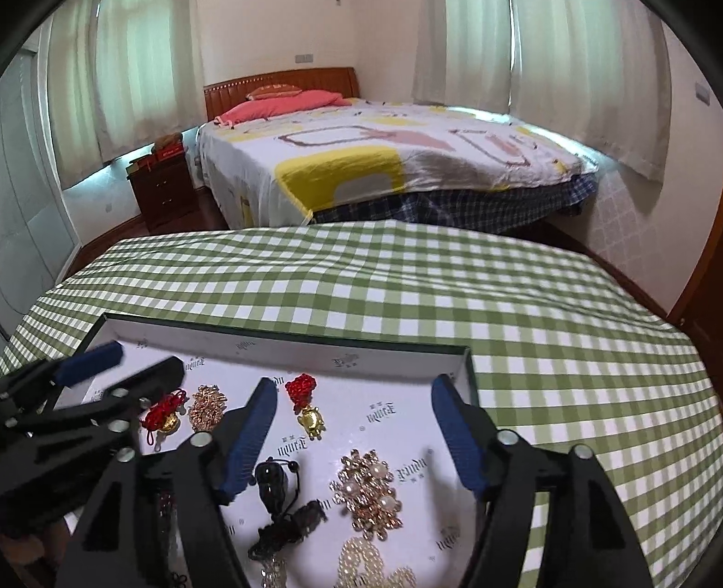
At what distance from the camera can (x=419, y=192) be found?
1.611ft

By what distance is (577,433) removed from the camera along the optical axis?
5.48 inches

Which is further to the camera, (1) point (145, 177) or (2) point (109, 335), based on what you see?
(1) point (145, 177)

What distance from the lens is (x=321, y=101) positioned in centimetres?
166.5

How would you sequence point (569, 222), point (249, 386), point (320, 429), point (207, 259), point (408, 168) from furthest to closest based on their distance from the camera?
point (569, 222), point (408, 168), point (207, 259), point (249, 386), point (320, 429)

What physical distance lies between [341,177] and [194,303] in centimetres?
28.5

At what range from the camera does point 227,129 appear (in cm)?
121.3

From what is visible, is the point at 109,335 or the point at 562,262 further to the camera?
the point at 562,262

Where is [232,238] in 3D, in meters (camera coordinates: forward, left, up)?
(0.359, 0.176, 0.079)

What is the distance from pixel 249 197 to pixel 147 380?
49.1cm

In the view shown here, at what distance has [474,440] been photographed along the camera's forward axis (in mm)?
74

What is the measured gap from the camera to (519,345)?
20.1 centimetres

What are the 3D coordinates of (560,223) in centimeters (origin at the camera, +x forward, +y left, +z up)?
(122.4, -107.7, 40.0)

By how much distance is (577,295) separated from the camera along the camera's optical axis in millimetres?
279

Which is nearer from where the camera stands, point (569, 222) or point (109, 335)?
point (109, 335)

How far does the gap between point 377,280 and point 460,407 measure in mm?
175

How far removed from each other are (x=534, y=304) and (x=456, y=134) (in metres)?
0.673

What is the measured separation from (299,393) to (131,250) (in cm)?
48.3

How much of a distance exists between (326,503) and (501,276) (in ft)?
0.956

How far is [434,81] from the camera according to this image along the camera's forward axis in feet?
4.638

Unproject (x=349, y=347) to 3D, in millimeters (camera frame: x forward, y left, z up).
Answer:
(173, 8, -33)

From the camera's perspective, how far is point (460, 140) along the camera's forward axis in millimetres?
654

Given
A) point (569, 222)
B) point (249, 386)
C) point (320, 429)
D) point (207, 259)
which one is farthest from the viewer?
point (569, 222)
